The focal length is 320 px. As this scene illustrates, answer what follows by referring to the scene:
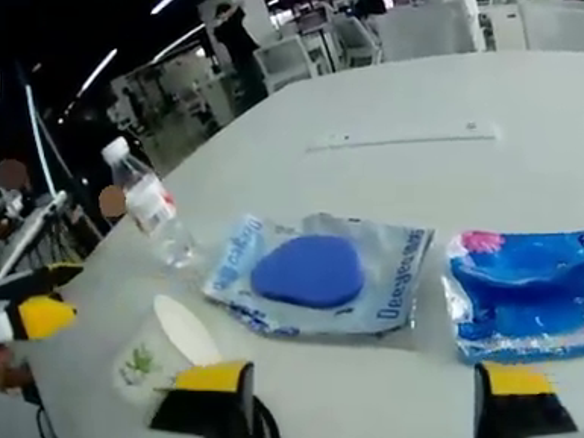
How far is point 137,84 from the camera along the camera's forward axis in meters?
4.64

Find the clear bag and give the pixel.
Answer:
(316, 272)

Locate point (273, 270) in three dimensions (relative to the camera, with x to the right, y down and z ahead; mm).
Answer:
(-18, 48, 295)

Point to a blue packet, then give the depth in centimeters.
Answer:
(543,293), 15.3 centimeters

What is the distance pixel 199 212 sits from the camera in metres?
0.51

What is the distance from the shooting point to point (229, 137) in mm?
827

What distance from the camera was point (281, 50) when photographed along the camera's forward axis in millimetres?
2598

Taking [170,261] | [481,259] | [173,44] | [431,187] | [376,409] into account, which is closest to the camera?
[376,409]

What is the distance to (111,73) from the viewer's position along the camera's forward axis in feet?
14.36

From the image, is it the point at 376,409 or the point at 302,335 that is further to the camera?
the point at 302,335

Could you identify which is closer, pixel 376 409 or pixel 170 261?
pixel 376 409

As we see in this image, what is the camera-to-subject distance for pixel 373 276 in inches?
9.65

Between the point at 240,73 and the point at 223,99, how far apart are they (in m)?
0.89

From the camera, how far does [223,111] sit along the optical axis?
4.22 m

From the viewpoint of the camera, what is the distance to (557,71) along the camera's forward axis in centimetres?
45.5

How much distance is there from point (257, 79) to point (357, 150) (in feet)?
10.71

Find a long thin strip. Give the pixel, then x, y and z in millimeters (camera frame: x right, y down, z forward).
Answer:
(402,137), at (159, -122, 436)

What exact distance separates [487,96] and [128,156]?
1.858 feet

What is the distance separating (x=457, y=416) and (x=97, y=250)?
712 millimetres

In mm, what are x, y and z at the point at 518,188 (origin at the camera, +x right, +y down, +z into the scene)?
(223, -33, 258)

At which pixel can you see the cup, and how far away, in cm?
(164, 346), 20.8 cm
